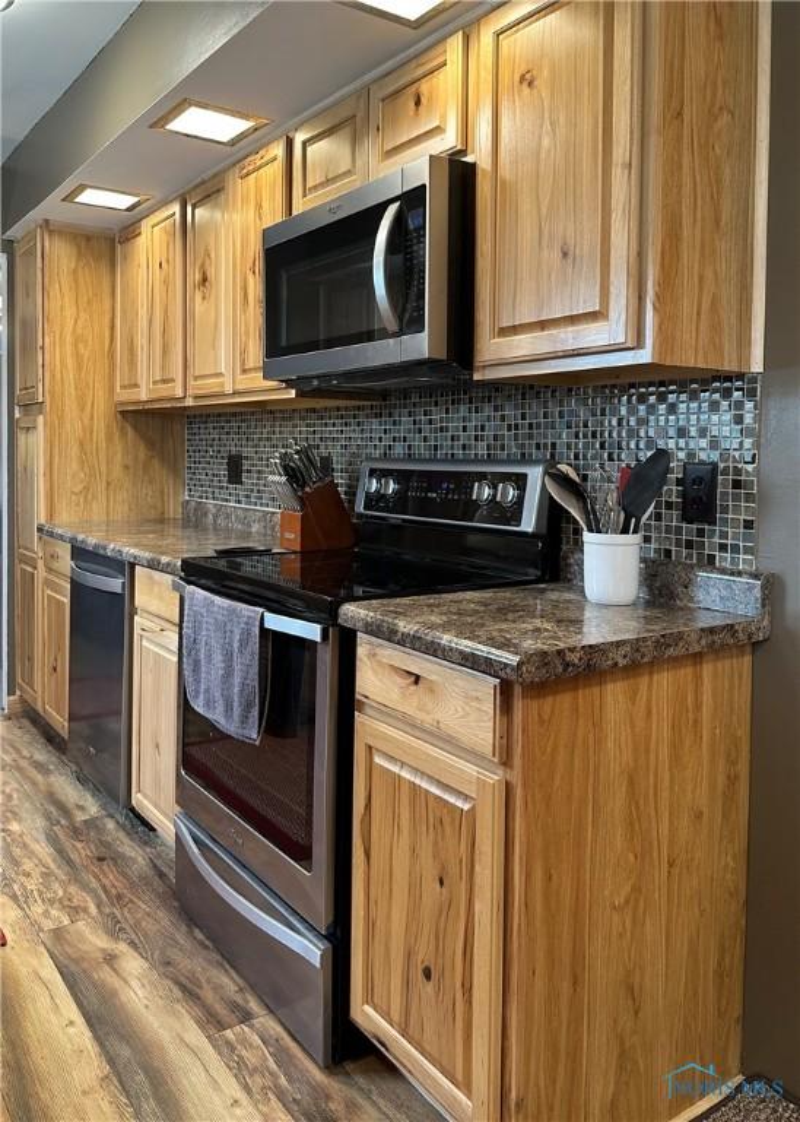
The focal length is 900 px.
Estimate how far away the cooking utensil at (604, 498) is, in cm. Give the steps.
Endpoints: (598, 463), (605, 533)
Actual size ≈ 13.0 cm
Apparent size = √((605 - 598)² + (533 - 463)²) = 70 px
Depth = focal length × actual size / apparent size = 900 × 13.0 / 70 = 167.1 cm
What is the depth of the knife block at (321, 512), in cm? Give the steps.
Endpoints: (279, 517), (351, 517)
Actual size ≈ 20.0 cm
Apparent size = 351 - 279 = 72 px
Depth = focal length × actual size / apparent size = 900 × 20.0 / 72 = 250.0 cm
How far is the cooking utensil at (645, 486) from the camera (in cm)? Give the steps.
Endpoints: (661, 448), (622, 534)
Actual size ≈ 16.9 cm
Apparent size = √((661 - 622)² + (534 - 448)²) = 94 px
Depth = focal length × actual size / apparent size = 900 × 16.9 / 94 = 161.8 cm
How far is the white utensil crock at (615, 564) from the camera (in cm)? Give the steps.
Endpoints: (611, 533), (611, 606)
Actual size ≈ 13.3 cm
Apparent size = 606 - 533 = 73 px
Depth = focal length × actual size / apparent size = 900 × 13.3 / 73 = 164.0 cm
